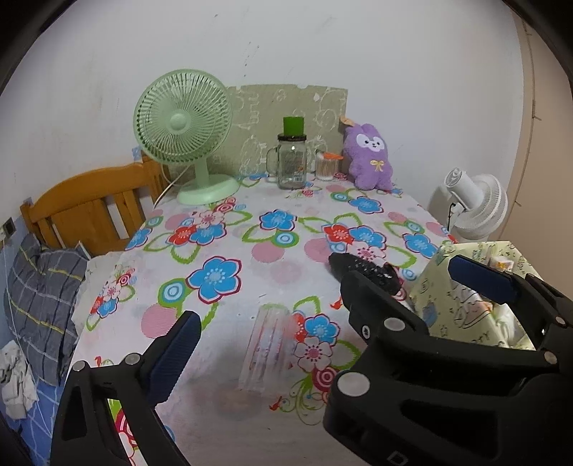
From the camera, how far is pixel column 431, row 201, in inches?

31.3

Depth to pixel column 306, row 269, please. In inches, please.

12.7

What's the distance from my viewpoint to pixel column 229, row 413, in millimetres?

164

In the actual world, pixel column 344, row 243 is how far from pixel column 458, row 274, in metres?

0.254

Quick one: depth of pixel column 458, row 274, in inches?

4.8

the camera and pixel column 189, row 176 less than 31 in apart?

Yes.

